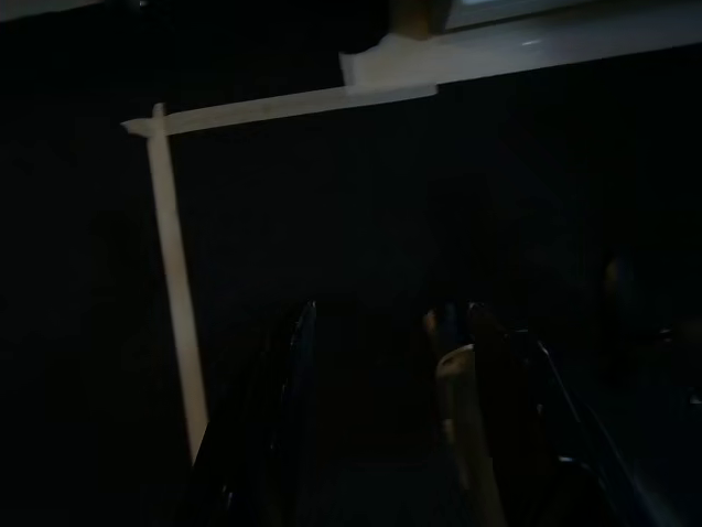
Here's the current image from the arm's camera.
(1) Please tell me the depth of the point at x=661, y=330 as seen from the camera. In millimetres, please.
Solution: approx. 529 mm
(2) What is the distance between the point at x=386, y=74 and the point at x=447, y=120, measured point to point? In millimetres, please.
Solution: approx. 95 mm
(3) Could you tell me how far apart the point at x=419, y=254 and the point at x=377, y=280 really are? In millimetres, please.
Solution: approx. 61 mm
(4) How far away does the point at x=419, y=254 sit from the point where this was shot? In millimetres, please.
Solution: approx. 552 mm
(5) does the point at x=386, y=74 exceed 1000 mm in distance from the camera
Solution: no
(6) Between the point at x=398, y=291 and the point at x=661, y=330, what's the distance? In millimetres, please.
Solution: approx. 318 mm
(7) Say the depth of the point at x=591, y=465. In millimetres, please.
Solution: approx. 64 mm
